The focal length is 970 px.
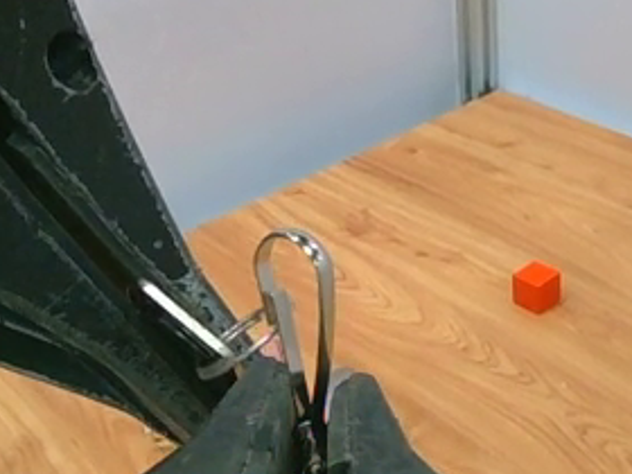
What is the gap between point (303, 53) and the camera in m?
0.925

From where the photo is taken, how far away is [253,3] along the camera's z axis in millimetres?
877

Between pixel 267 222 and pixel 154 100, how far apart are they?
145 millimetres

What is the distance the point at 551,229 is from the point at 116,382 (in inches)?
25.39

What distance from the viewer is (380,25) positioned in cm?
96.6

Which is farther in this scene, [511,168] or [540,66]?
[540,66]

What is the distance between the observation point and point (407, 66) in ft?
3.299

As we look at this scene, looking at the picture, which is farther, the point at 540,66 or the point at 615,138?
the point at 540,66

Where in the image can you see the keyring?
(292, 292)

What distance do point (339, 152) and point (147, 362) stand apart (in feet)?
2.756

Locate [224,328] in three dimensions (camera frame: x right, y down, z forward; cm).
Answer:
(-1.5, 1.6, 16.7)

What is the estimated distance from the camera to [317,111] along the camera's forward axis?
37.75 inches

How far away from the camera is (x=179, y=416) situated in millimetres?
166

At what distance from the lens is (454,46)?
1.035m

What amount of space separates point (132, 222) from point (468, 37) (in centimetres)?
91.6

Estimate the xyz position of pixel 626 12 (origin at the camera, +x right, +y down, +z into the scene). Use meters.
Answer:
(0.282, -0.203, 0.870)

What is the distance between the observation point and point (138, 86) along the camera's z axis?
84.2 cm

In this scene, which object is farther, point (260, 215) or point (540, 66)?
point (540, 66)
